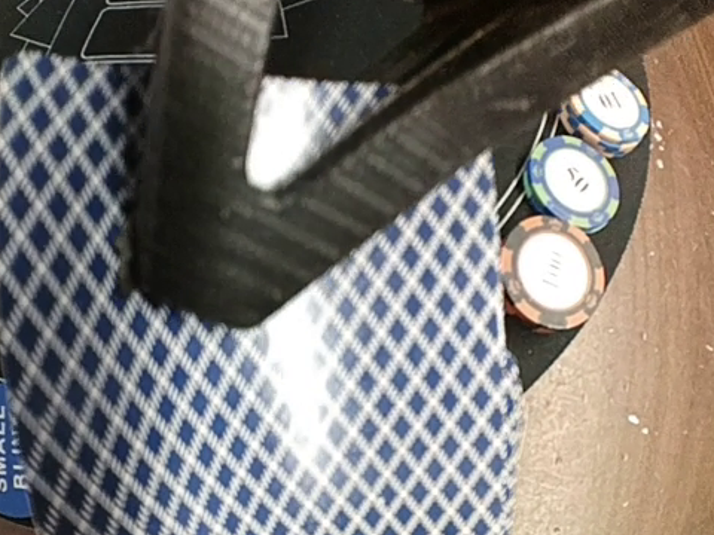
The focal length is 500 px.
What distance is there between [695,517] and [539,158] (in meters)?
0.157

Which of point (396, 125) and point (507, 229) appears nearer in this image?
point (396, 125)

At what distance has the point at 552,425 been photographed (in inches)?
6.30

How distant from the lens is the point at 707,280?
183 millimetres

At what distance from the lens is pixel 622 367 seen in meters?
0.168

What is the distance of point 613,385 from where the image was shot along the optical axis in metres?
0.166

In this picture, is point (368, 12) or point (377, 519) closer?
point (377, 519)

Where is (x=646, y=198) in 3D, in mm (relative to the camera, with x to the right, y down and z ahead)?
(125, -32, 191)

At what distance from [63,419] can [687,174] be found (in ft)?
0.816

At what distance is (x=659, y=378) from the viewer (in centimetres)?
16.8

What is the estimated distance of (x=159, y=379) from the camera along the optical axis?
0.049 m

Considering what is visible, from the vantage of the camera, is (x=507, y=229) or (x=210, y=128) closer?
(x=210, y=128)

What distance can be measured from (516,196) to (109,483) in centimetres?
16.9

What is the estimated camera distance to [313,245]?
0.165ft

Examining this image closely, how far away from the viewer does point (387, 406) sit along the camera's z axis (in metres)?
0.058

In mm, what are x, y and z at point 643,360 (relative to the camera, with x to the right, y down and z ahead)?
(111, 34, 170)

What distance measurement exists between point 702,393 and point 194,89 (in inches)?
8.31

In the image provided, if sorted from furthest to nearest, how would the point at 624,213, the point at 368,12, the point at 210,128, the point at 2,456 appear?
the point at 368,12
the point at 624,213
the point at 2,456
the point at 210,128

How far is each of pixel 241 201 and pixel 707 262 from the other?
0.216 metres

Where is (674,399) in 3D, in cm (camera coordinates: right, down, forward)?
(12.6, 4.9, 16.6)

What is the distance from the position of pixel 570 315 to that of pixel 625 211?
63mm

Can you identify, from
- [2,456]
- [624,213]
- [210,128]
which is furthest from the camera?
[624,213]

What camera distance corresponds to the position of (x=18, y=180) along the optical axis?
0.139 ft
